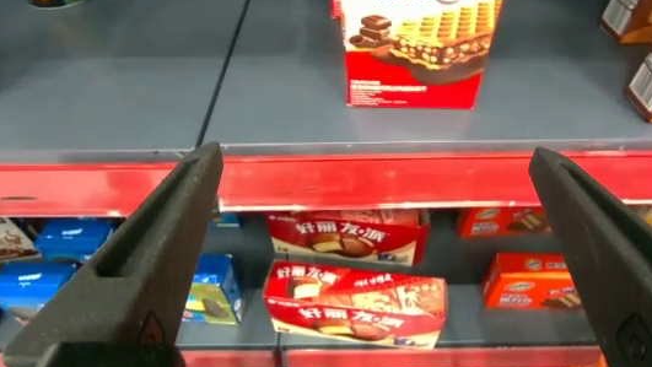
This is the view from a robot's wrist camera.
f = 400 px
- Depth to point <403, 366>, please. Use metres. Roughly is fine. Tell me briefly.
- Looking through the camera, point <403, 366> is about 0.59 metres away.
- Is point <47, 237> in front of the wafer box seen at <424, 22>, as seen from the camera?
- no
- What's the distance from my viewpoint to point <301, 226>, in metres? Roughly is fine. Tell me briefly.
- Point <301, 226> lies at roughly 0.63 metres from the camera.
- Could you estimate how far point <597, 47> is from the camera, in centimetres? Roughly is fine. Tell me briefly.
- The distance from the camera to point <597, 47> is 34 centimetres.
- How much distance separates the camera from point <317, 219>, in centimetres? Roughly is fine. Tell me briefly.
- Seen from the camera, point <317, 219> lies at a depth of 61 centimetres.
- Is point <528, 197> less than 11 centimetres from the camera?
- no
